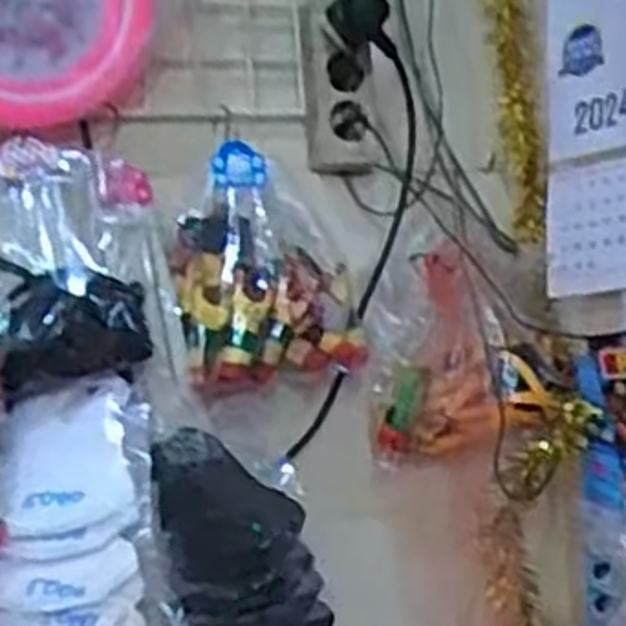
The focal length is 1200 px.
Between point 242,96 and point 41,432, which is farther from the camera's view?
point 242,96

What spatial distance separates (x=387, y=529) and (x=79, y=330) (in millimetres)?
363

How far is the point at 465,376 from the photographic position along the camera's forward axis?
1.127 meters

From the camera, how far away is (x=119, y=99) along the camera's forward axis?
1035 mm

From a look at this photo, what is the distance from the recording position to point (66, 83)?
100.9 cm

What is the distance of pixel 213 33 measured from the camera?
109.0cm

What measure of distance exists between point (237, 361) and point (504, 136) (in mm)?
382

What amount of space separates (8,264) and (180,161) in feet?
0.606

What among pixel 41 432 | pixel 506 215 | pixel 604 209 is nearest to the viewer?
pixel 41 432

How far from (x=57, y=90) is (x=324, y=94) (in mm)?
243

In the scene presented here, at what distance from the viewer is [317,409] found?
107.9 cm

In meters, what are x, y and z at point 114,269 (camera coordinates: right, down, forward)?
(-0.163, -0.035, 0.986)

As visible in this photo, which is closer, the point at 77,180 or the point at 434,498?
the point at 77,180

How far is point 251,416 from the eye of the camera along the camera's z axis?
102.8 centimetres

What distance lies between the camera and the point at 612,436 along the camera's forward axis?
1.067 m

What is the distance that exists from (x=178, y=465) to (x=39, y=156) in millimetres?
290

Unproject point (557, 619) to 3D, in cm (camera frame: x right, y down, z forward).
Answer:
(24.3, 30.5, 118.8)

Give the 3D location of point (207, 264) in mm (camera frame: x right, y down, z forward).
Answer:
(-91, -42, 1039)

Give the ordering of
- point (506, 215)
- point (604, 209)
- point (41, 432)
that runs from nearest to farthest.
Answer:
point (41, 432), point (604, 209), point (506, 215)

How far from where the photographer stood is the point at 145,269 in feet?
3.309

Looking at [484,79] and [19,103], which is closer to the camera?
[19,103]

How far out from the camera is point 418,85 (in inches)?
44.78

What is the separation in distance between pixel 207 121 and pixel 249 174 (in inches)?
2.39
